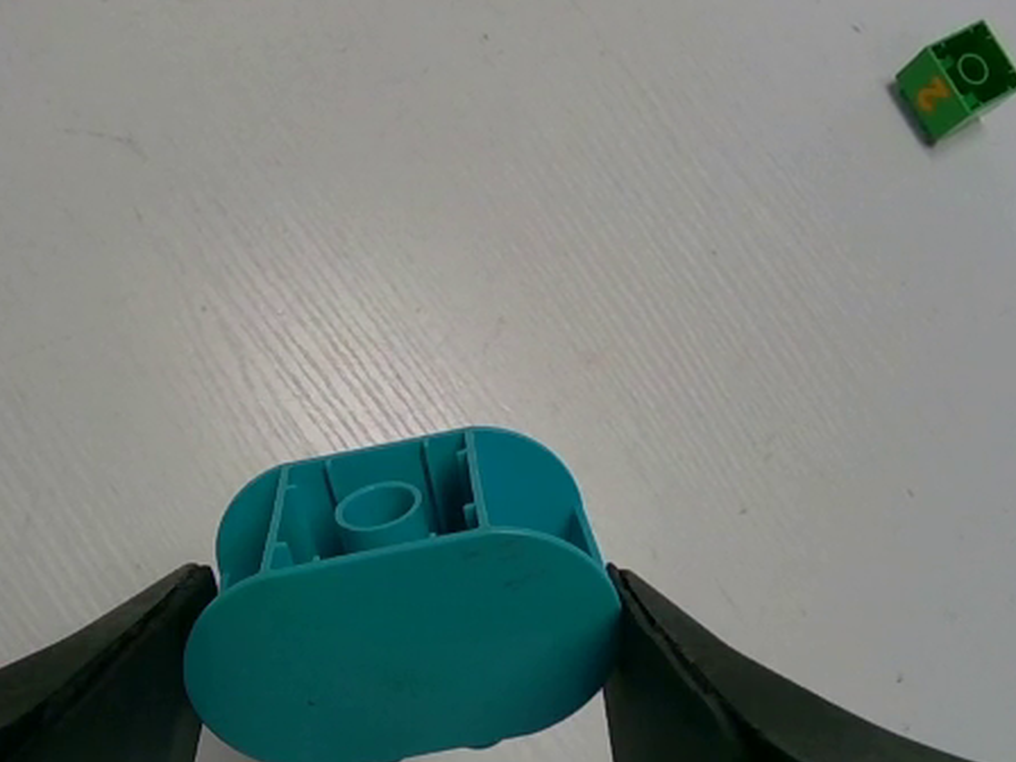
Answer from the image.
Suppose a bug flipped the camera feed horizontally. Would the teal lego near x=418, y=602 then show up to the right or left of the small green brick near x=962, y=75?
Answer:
Right.
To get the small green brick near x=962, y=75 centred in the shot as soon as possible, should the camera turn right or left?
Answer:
Right.
